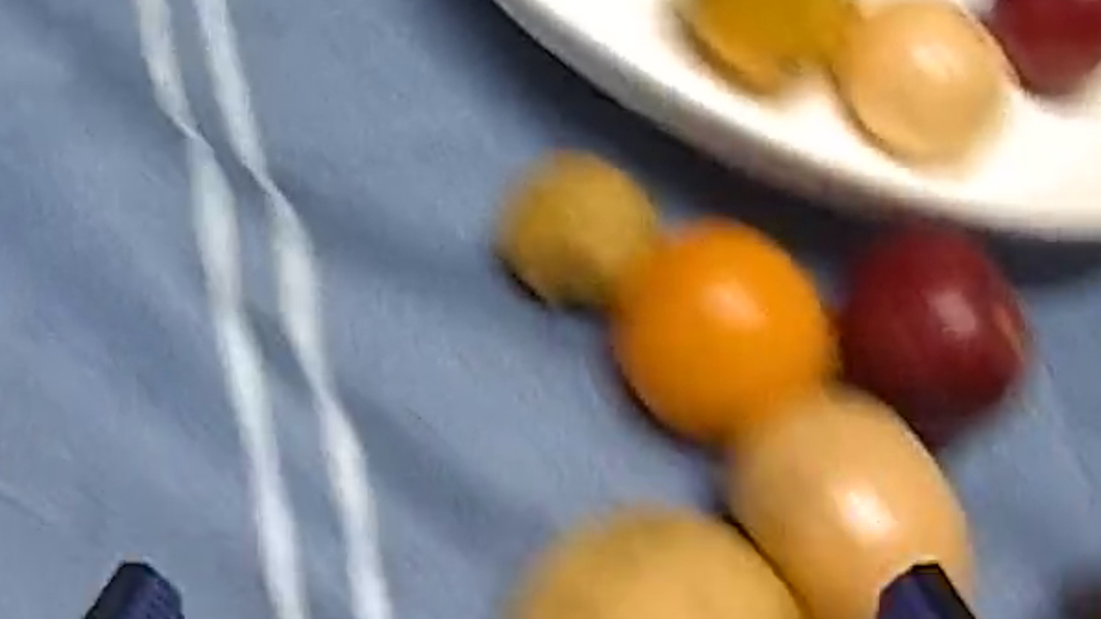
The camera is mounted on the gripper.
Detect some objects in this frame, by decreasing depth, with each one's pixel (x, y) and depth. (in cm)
- yellow-brown round fruit: [573, 228], 19.8 cm
- dark red fruit: [930, 326], 19.0 cm
- orange fruit: [717, 329], 18.4 cm

